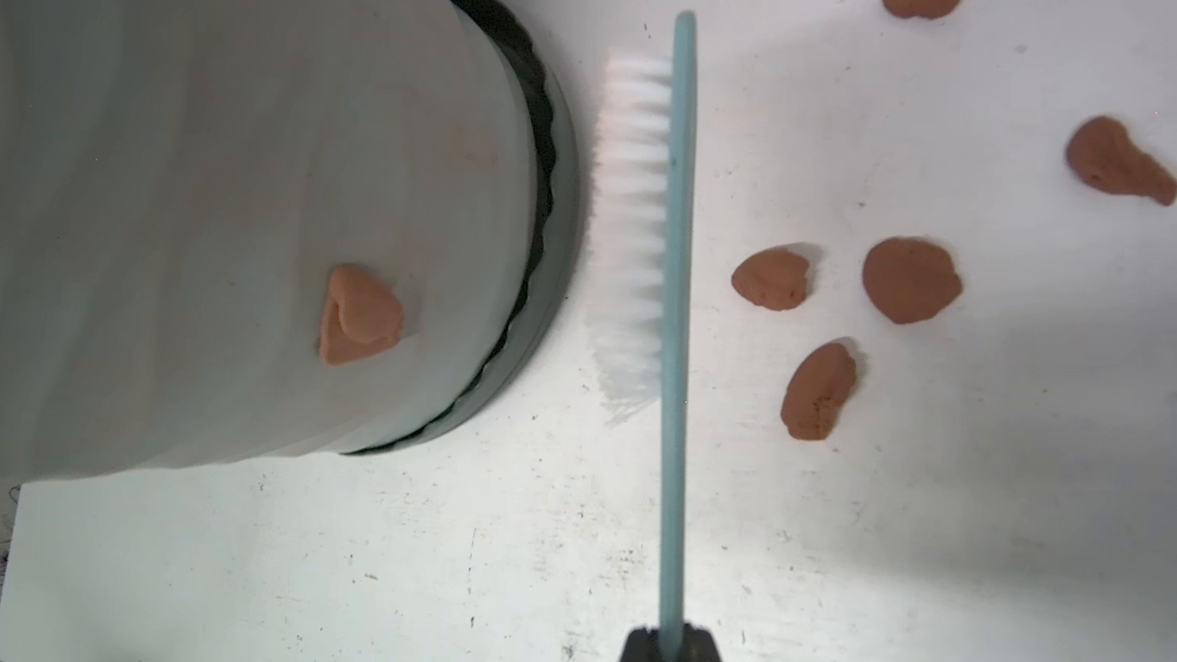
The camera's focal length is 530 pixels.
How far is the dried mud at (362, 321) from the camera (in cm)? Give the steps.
Actual size ~ 2.8 cm
Endpoints: (359, 359), (368, 272)
Size in the image = sqrt((368 - 359)**2 + (359 - 272)**2) = 87 px
Distance = focal length * actual size / size in the image = 530 * 2.8 / 87 = 17.1 cm
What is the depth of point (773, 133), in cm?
20.2
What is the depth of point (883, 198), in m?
0.182
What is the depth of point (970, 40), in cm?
17.6
